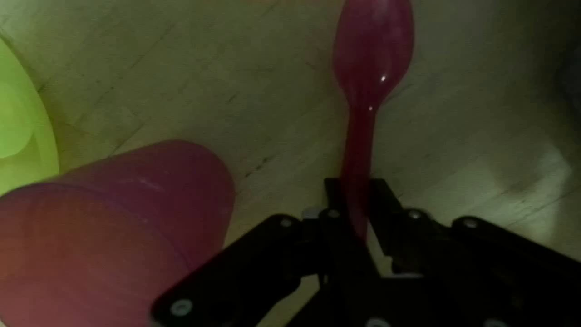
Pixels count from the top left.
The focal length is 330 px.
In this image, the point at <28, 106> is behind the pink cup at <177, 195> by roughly 5.4 cm.
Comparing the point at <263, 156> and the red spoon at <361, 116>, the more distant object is the point at <263, 156>.
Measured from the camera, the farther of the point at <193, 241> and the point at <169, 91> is the point at <169, 91>.
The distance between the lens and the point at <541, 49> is 14.5 cm.
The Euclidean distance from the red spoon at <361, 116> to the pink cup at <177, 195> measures 8.7 cm.
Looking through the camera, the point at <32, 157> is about 18.6 cm away.
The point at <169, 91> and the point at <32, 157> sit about 9.1 cm from each other.
